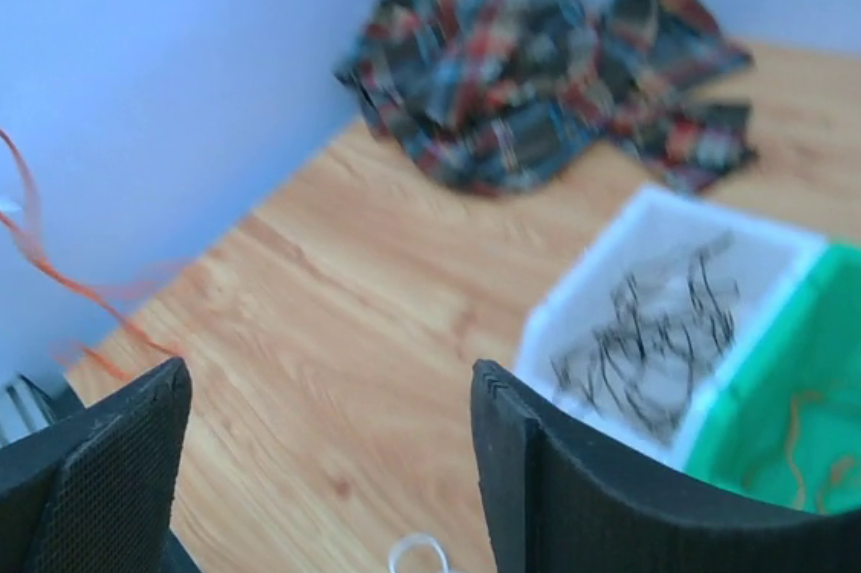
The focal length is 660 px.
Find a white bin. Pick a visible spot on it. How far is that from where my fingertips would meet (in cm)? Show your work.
Where the fingertips would meet: at (331, 376), depth: about 14.9 cm
White bin: at (748, 274), depth: about 43.1 cm
Forward = object depth - fingertip depth = 43.1 - 14.9 = 28.2 cm
Right of the fingertips: about 26.4 cm
Down from the fingertips: about -3.0 cm
Straight-line distance = sqrt(forward^2 + right^2 + down^2) = sqrt(28.2^2 + 26.4^2 + (-3.0)^2) = 38.7 cm
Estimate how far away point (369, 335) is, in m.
0.578
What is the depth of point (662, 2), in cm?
66.7
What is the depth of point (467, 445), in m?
0.477
